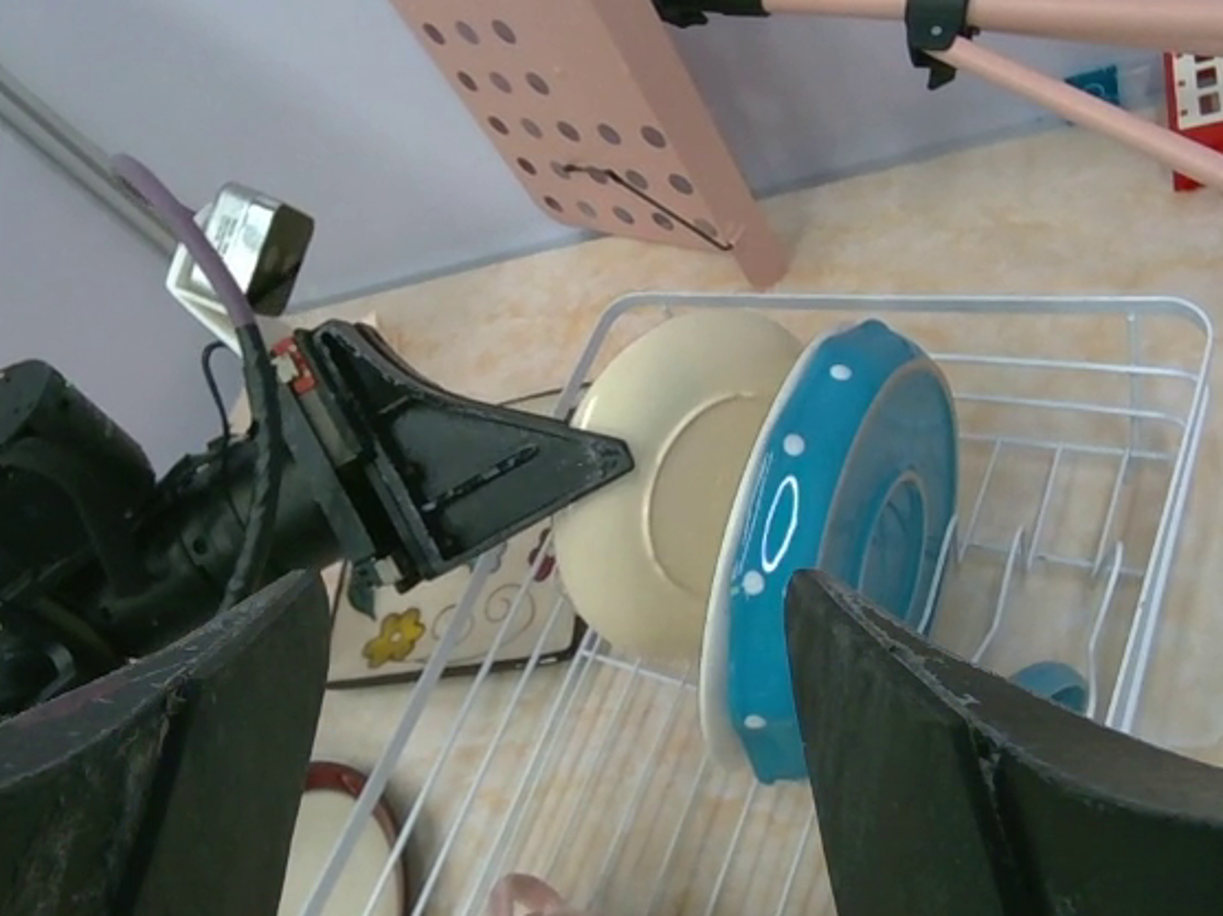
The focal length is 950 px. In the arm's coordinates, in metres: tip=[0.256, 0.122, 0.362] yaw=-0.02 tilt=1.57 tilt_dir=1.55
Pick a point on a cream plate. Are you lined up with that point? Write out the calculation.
Cream plate: pixel (681, 396)
Spot straight below the gripper: below the picture
Gap right in the picture ~ -0.029 m
Gap up in the picture ~ 0.170 m
Picture right, in the arm's axes = (cos(yaw), sin(yaw)) = (cos(-0.02), sin(-0.02)) = (1.000, -0.020)
Picture up, in the arm's axes = (-sin(yaw), cos(yaw)) = (0.020, 1.000)
Move = gap right * picture right + gap up * picture up = -0.029 * (1.000, -0.020) + 0.170 * (0.020, 1.000) = (-0.026, 0.171) m
New position = tip + move = (0.256, 0.122) + (-0.026, 0.171) = (0.230, 0.293) m
Distance to move = sqrt((-0.026)**2 + 0.171**2) = 0.173 m
Lined up (within 0.02 m)? 0.173 >= 0.02, so no
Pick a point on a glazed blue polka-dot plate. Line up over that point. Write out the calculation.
Glazed blue polka-dot plate: pixel (844, 508)
Spot straight below the gripper: below the picture
Gap right in the picture ~ 0.016 m
Gap up in the picture ~ 0.117 m
Picture right, in the arm's axes = (cos(yaw), sin(yaw)) = (cos(-0.02), sin(-0.02)) = (1.000, -0.020)
Picture up, in the arm's axes = (-sin(yaw), cos(yaw)) = (0.020, 1.000)
Move = gap right * picture right + gap up * picture up = 0.016 * (1.000, -0.020) + 0.117 * (0.020, 1.000) = (0.018, 0.117) m
New position = tip + move = (0.256, 0.122) + (0.018, 0.117) = (0.274, 0.239) m
Distance to move = sqrt(0.018**2 + 0.117**2) = 0.118 m
Lined up before moving (within 0.02 m)? 0.118 >= 0.02, so no
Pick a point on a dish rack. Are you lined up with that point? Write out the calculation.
Dish rack: pixel (578, 794)
Spot straight below the gripper: below the picture
Gap right in the picture ~ -0.194 m
Gap up in the picture ~ 0.118 m
Picture right, in the arm's axes = (cos(yaw), sin(yaw)) = (cos(-0.02), sin(-0.02)) = (1.000, -0.020)
Picture up, in the arm's axes = (-sin(yaw), cos(yaw)) = (0.020, 1.000)
Move = gap right * picture right + gap up * picture up = -0.194 * (1.000, -0.020) + 0.118 * (0.020, 1.000) = (-0.192, 0.122) m
New position = tip + move = (0.256, 0.122) + (-0.192, 0.122) = (0.064, 0.244) m
Distance to move = sqrt((-0.192)**2 + 0.122**2) = 0.227 m
Lined up (within 0.02 m)? 0.227 >= 0.02, so no
